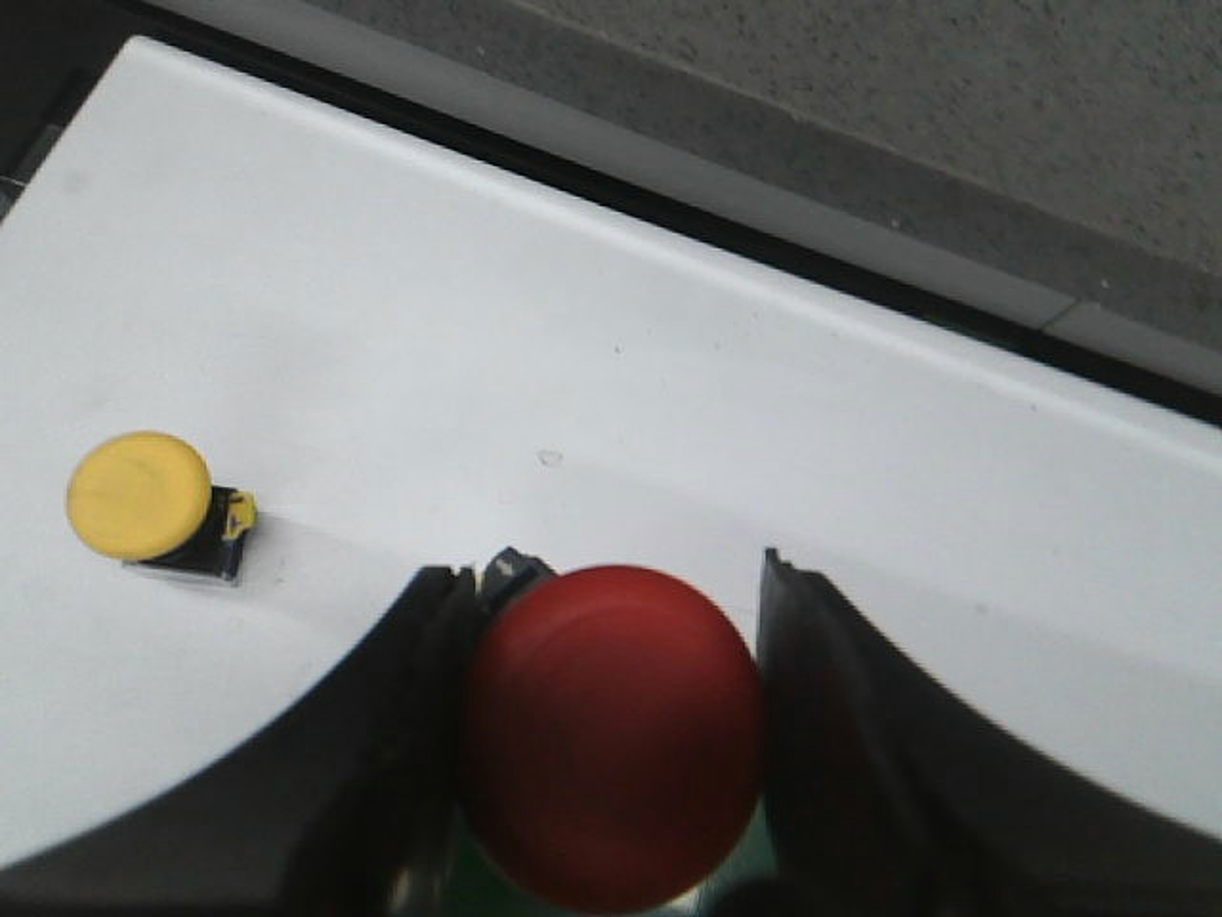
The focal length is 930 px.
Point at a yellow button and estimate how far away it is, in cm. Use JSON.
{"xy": [147, 503], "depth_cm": 26.9}
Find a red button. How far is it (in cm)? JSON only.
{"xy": [611, 755], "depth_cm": 10.3}
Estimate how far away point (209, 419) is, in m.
0.352
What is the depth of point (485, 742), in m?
0.105
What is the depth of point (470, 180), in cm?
40.3
